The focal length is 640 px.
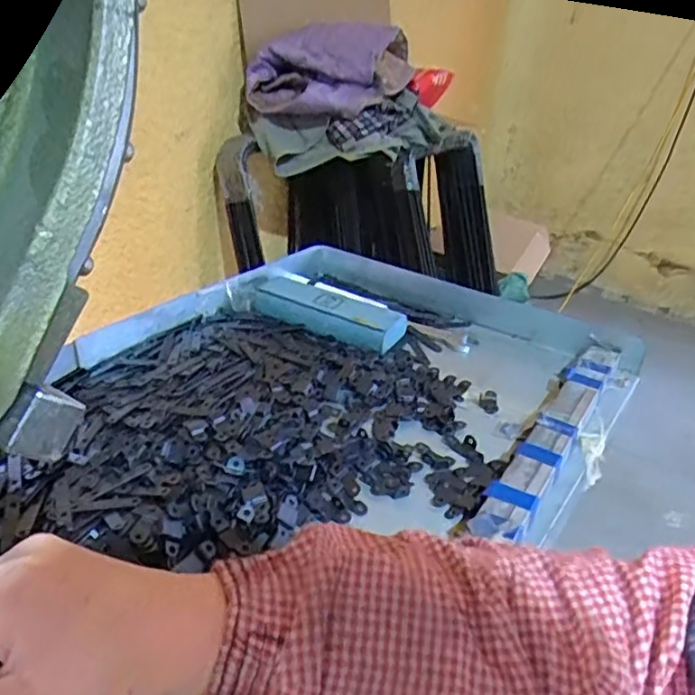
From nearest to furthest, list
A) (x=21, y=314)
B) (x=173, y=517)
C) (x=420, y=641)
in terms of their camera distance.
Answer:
(x=21, y=314) → (x=420, y=641) → (x=173, y=517)

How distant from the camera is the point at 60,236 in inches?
7.42

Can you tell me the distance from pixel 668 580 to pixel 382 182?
4.445 feet

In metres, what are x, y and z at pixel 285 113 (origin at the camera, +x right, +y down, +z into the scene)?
(-0.141, -0.533, 1.455)

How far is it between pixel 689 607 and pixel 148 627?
0.23m

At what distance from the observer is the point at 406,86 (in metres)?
1.45

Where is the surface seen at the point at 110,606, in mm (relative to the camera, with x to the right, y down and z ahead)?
(-91, 100, 246)

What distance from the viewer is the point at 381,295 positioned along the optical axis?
2.488 feet

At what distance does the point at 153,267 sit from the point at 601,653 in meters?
1.41

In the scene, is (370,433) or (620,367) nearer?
(370,433)

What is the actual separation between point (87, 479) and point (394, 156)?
1.17m

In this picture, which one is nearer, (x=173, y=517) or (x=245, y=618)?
(x=245, y=618)

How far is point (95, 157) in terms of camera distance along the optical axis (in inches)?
7.47

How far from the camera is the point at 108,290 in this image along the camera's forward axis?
4.669ft

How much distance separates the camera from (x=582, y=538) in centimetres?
164.5

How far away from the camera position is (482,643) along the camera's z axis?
0.28m

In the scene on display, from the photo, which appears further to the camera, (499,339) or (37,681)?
(499,339)

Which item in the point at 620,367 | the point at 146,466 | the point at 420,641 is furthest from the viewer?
the point at 620,367

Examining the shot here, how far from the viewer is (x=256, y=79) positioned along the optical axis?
1.43 metres

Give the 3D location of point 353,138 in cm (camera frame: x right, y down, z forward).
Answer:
(1.3, -46.4, 141.7)

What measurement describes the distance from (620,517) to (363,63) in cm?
128.4

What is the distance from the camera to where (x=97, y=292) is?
136.4 centimetres

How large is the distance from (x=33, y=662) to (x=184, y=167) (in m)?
1.38
